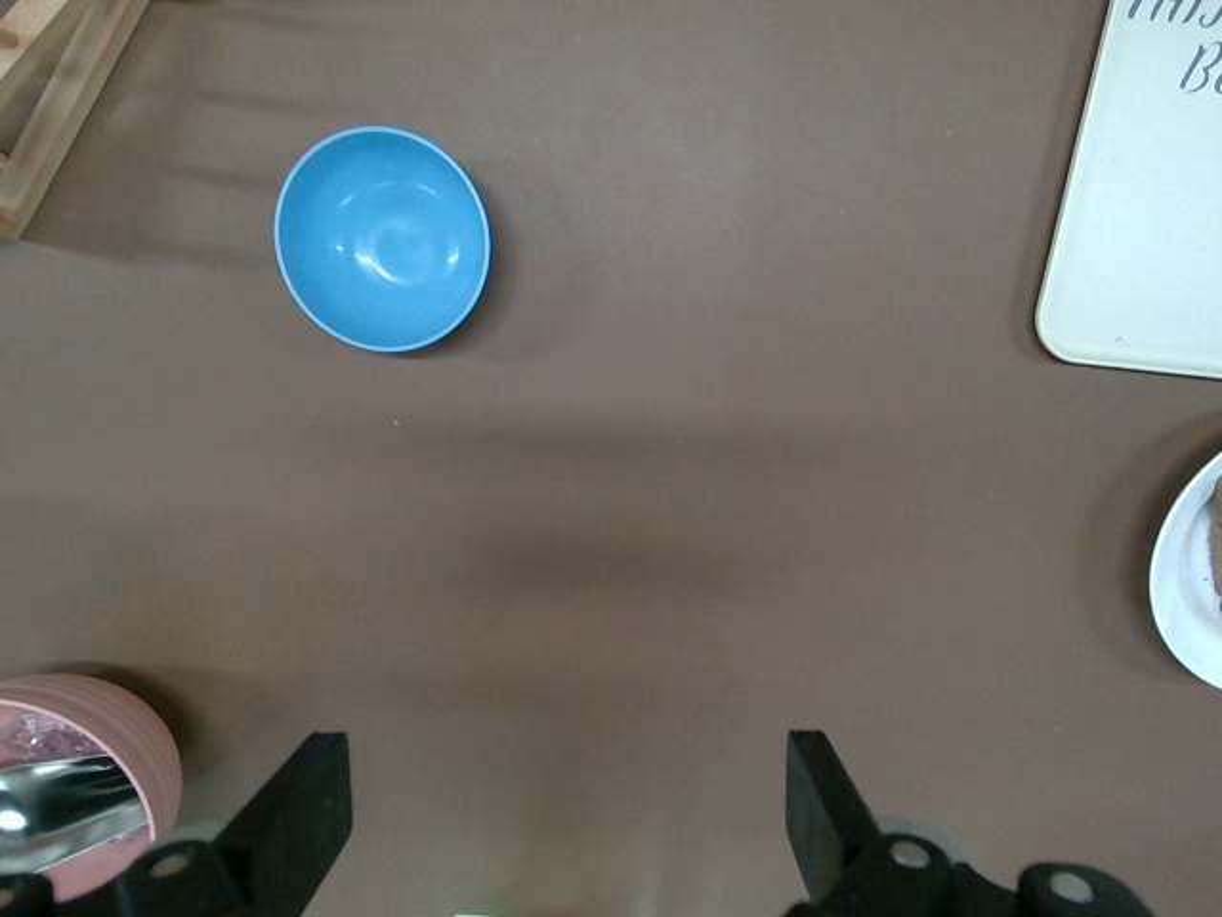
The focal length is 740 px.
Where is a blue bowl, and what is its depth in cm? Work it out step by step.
Location: (384, 247)
Endpoints: (382, 127), (382, 350)
Size in pixels = 350 - 127 = 223 px
True size ~ 13.5 cm
Depth = focal length * true size / size in pixels = 740 * 13.5 / 223 = 44.8 cm
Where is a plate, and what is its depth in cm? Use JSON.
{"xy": [1186, 602], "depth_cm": 54.7}
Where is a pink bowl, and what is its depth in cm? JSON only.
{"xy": [104, 711], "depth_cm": 51.8}
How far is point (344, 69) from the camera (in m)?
0.48
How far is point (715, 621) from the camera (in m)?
0.57
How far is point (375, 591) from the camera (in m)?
0.57
